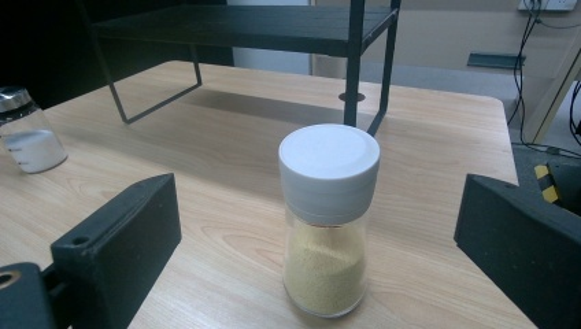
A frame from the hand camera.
Input: To make space for a caption beside the shiny silver lid, away from the white cap @ column 328, row 152, should the image be padded on the left or right edge?
Output: Left.
Input: Packing a shelf left to right in the order shown in the photo, does the white cap @ column 328, row 152 go in before or after the shiny silver lid?
Output: After.
Input: Using screen coordinates where y increases downward, is the dy needed to move a cursor from the shiny silver lid to the white cap @ column 328, row 152 positive or negative?
Output: Positive.
